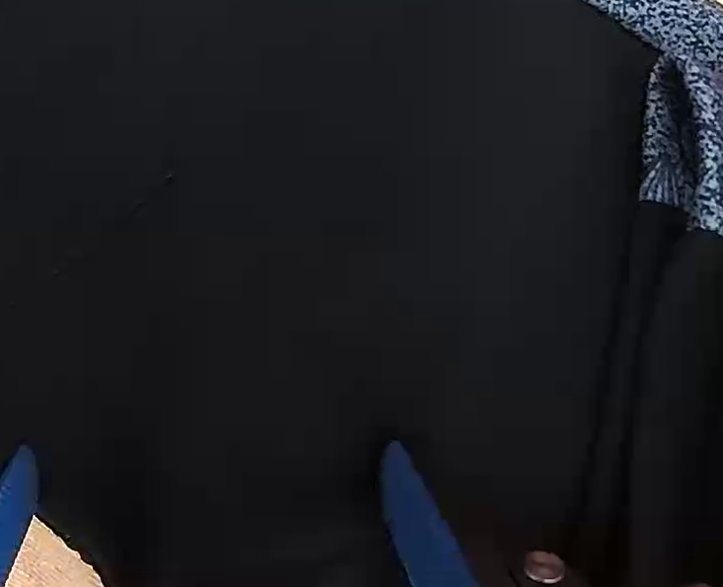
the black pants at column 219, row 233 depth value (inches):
5.3
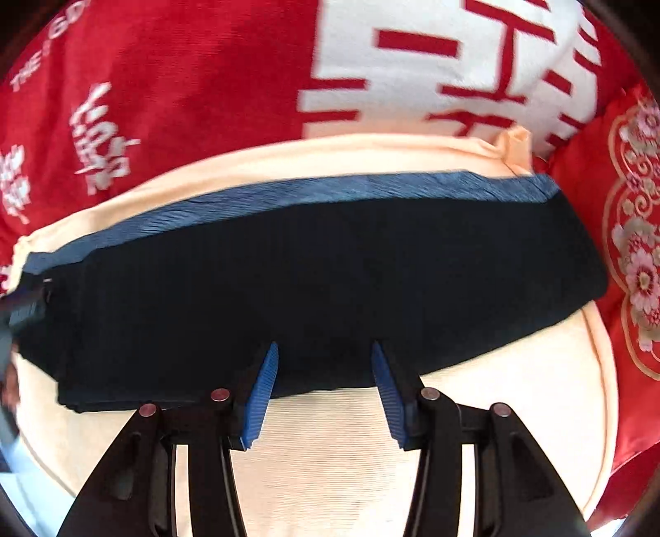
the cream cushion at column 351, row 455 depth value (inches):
5.3
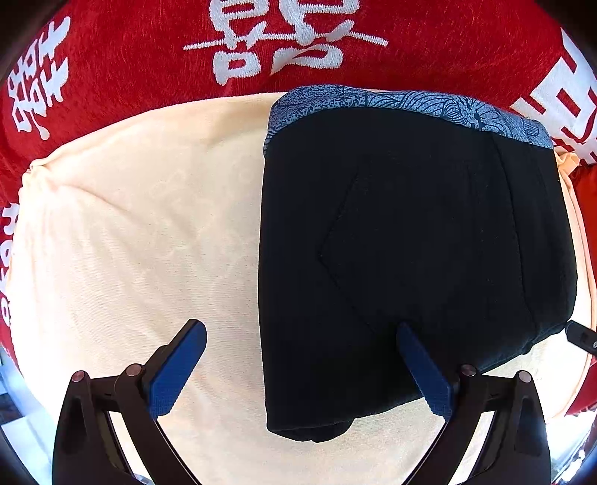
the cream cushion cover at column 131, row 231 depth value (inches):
7.2
